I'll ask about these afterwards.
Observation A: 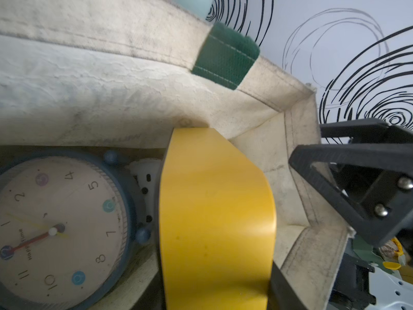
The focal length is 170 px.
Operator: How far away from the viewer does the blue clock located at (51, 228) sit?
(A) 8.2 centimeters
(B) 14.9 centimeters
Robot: B
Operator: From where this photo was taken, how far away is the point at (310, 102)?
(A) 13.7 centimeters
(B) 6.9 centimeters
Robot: A
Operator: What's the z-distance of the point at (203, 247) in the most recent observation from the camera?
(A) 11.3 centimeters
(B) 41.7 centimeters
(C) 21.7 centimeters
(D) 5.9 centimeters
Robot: D
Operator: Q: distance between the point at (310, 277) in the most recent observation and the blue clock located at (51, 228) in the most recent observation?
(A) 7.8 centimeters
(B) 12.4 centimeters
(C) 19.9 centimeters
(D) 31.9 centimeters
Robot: C
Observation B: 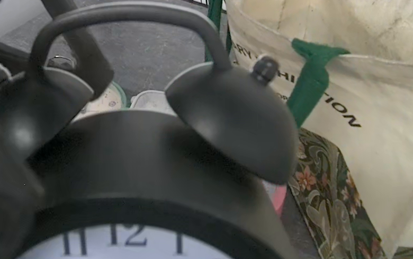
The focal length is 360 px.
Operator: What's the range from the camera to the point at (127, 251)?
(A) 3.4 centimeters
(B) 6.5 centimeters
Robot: B
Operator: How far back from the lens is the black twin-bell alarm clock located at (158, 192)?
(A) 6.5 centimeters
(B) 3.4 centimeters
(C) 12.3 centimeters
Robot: A
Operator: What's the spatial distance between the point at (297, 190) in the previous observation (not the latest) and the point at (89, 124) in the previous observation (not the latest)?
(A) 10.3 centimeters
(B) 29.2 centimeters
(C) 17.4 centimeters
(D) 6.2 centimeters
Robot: C
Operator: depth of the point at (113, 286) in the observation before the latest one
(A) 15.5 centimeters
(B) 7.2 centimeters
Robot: A
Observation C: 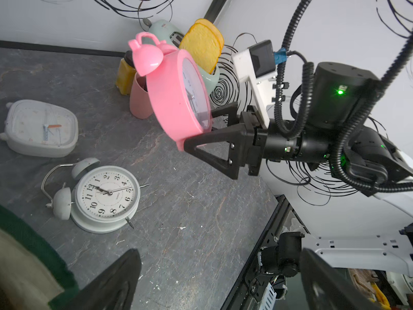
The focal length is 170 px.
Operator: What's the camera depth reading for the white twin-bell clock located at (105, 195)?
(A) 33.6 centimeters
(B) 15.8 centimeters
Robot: A
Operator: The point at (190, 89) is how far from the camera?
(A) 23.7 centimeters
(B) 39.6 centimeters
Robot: A
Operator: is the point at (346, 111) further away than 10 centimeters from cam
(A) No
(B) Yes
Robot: B
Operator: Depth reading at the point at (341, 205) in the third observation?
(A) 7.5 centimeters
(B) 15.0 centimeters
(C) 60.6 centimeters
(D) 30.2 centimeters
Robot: C
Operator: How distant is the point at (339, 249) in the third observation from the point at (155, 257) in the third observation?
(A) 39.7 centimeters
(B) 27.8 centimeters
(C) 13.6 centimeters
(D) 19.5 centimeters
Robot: A
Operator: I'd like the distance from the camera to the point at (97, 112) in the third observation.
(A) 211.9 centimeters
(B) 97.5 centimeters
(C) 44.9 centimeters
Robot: C
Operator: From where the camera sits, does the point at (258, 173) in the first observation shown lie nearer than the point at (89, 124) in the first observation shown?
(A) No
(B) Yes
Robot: B
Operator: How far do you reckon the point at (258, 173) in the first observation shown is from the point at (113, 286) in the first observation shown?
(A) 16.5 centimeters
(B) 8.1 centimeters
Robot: A
